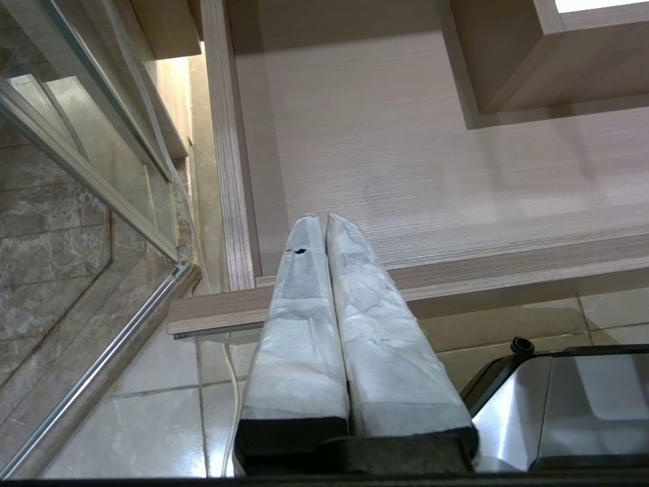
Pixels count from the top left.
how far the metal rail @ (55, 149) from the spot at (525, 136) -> The metal rail @ (55, 149) and the spot at (525, 136) are 43.8 cm apart.
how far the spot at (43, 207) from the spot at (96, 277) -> The spot at (43, 207) and the spot at (96, 277) are 14.8 cm apart.
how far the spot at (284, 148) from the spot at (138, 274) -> The spot at (284, 148) and the spot at (138, 274) are 31.8 cm apart.
